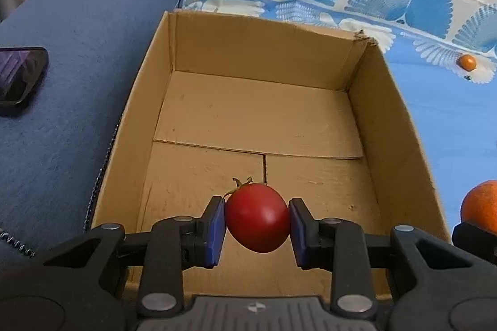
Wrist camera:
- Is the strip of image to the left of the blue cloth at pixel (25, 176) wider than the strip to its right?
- No.
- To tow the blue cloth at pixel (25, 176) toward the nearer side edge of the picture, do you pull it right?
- No.
